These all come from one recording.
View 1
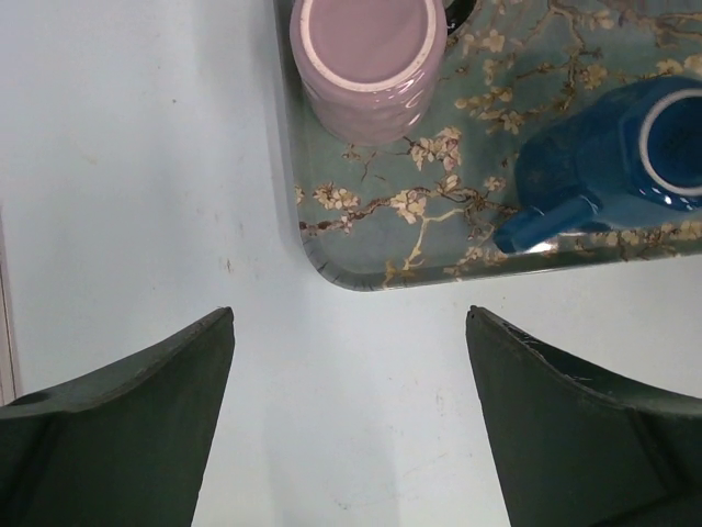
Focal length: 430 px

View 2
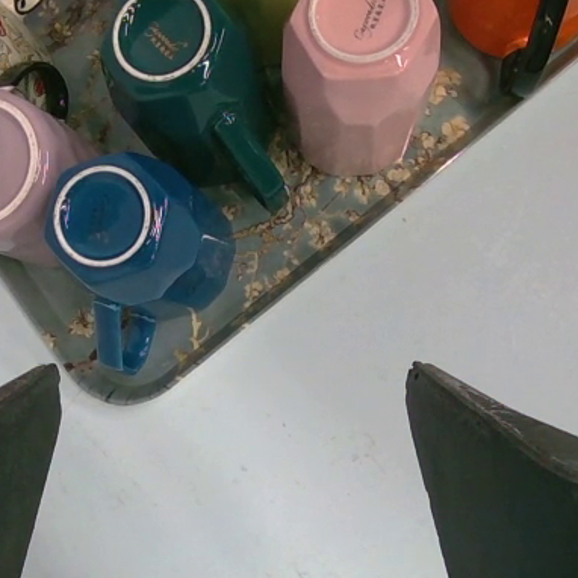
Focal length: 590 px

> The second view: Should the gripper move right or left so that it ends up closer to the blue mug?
left
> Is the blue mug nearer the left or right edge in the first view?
right
